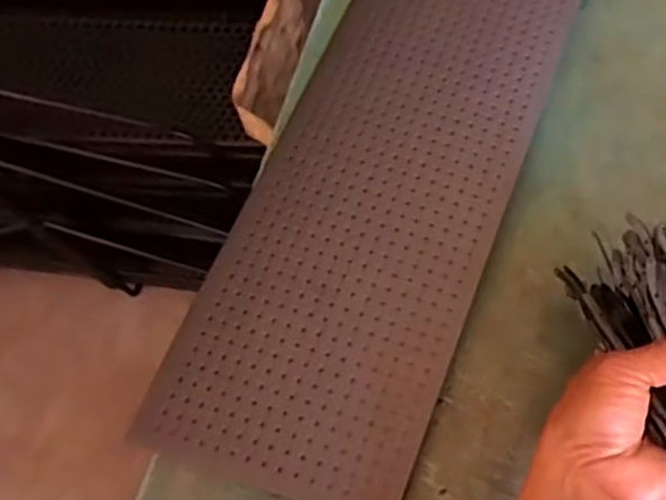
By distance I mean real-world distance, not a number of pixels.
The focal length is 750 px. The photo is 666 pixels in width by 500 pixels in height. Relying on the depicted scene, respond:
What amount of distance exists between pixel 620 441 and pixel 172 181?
2.516 ft

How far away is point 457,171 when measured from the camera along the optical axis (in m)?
0.433

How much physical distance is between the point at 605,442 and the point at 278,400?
169 millimetres

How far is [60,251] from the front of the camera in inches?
40.51

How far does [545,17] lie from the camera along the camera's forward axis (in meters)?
0.470

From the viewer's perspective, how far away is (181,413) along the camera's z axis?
1.338 feet

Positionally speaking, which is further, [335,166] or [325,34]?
[325,34]

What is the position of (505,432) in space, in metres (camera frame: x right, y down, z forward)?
(0.090, 0.095, 0.383)

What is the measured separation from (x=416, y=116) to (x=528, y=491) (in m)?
0.230

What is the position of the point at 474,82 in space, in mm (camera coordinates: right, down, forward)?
(87, -103, 455)

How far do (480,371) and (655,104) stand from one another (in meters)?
0.205

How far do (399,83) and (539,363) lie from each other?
7.49 inches

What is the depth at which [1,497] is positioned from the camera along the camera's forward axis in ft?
3.480

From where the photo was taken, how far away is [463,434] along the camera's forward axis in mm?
386

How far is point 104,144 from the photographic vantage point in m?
0.912

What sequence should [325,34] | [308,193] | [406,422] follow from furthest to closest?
[325,34]
[308,193]
[406,422]

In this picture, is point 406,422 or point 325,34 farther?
point 325,34

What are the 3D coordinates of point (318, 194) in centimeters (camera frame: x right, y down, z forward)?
(-0.5, -3.2, 44.4)

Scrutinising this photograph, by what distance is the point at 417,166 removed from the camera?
1.439 ft

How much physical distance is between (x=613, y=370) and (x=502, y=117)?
0.617 ft

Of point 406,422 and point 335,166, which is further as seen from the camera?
point 335,166

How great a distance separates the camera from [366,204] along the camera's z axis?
43.5 cm

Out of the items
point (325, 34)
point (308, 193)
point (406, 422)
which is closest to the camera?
point (406, 422)
